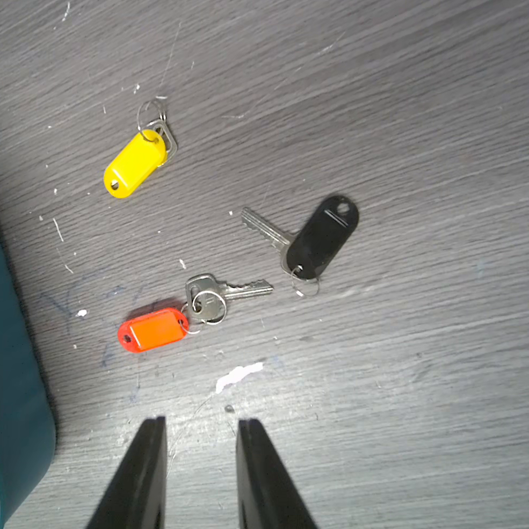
**With left and right reversed by mistake, which of the black-tagged key at (318, 241) or the yellow-tag key at (149, 150) would be picked as 'the one on the left'?**
the black-tagged key

**Suppose the black-tagged key at (318, 241) is moved to where the yellow-tag key at (149, 150) now sits. Which way does it go in the image, left or right?**
left

**Reading the photo row by row from the bottom, which of the yellow-tag key at (149, 150) or the black-tagged key at (318, 241) would you reach first?**
the black-tagged key

